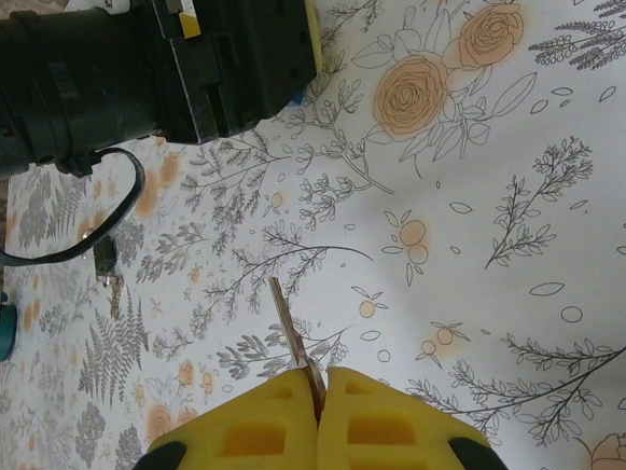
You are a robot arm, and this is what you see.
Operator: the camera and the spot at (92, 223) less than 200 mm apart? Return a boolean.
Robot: false
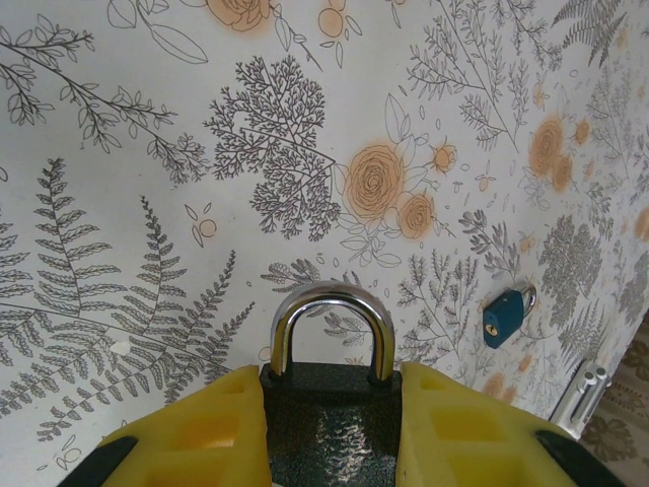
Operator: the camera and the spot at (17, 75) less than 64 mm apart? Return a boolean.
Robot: false
